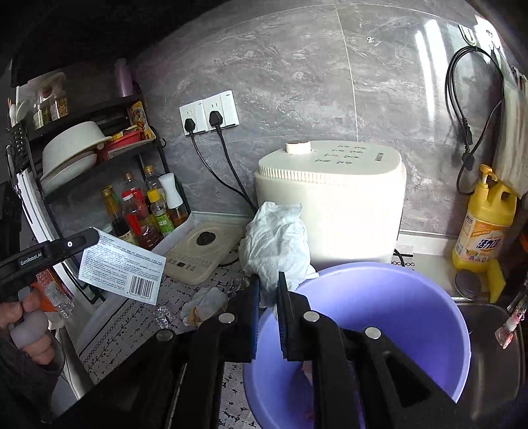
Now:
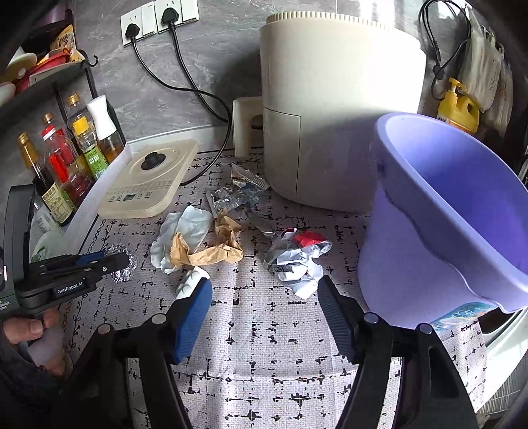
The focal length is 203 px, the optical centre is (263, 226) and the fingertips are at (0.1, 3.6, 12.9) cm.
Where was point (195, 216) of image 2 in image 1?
[215, 295]
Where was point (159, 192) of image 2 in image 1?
[200, 269]
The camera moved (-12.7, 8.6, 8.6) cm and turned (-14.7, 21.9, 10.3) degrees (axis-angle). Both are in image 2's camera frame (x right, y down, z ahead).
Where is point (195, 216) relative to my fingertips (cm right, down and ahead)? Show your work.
In image 1: (215, 295)
Lens distortion: small
With the camera's turn undone = (215, 295) rotated by (14.7, -21.9, -10.3) degrees = (137, 262)
Shift in x = 137 - 195 = -58 px
Pixels from centre = 137 - 263 = -126 px
Depth = (focal length × move right - pixels from centre × move ahead) / shift = (203 × (-12.7) - (-126) × 8.6) / (-58) = (-2578.1 - (-1083.6)) / (-58) = -1494.5 / (-58) = 25.8 cm
Right of the camera ≈ -9.0 cm
Down from the camera ≈ -1.3 cm
Offset = (right, down, depth) - fingertips = (-9.0, -1.3, 25.8) - (0.1, 3.6, 12.9) = (-9.1, -4.9, 12.9) cm
Would the fingertips close on that exact spot? no
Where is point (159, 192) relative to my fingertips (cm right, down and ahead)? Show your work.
In image 1: (200, 269)
Lens distortion: too large to triangulate
Estimated depth ≈ 28.7 cm
Right of the camera ≈ -16.4 cm
Down from the camera ≈ -5.4 cm
Offset = (right, down, depth) - fingertips = (-16.4, -5.4, 28.7) - (0.1, 3.6, 12.9) = (-16.5, -9.0, 15.8) cm
Would the fingertips close on that exact spot? no
